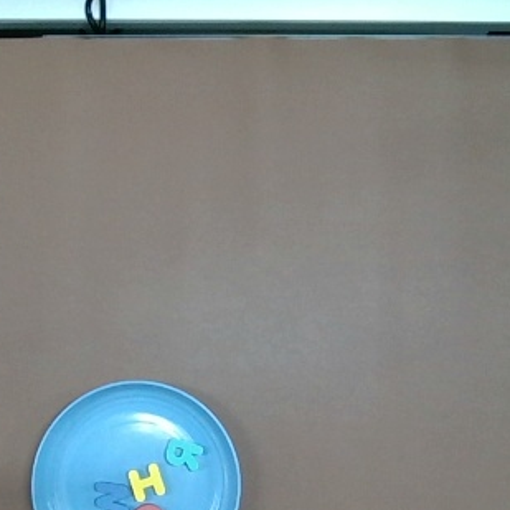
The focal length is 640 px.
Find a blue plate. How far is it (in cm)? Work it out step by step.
Pixel: (137, 474)
Opposite edges: (32, 486), (240, 486)
Size in pixels = 240 - 32 = 208 px
Physical size ≈ 19.8 cm
Distance from the camera = focal length * physical size / size in pixels = 640 * 19.8 / 208 = 60.9 cm
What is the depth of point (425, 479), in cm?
63.8
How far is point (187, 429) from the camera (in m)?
0.625
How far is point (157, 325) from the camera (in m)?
0.638
